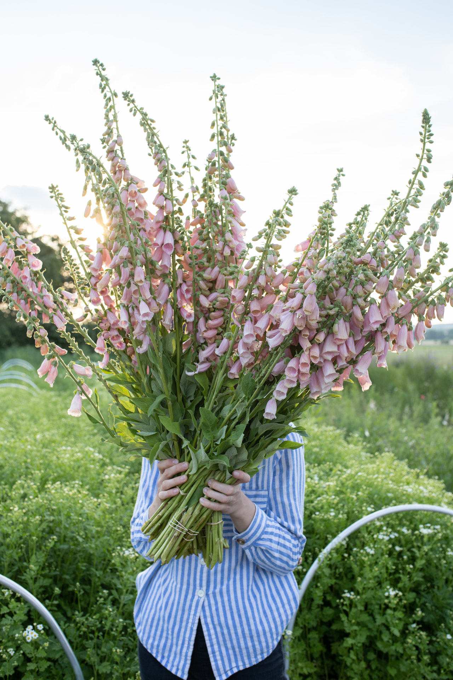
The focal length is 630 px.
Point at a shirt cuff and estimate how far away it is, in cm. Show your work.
Location: (252, 530)
Edges: (241, 544), (264, 512)
Size in the image = sqrt((264 - 241)^2 + (544 - 512)^2) = 39 px
Physical size: about 10.0 cm
Distance = focal length * physical size / size in the image = 630 * 10.0 / 39 = 161.5 cm
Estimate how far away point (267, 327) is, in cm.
130.6
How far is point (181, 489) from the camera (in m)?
1.47
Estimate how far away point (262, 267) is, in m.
1.29
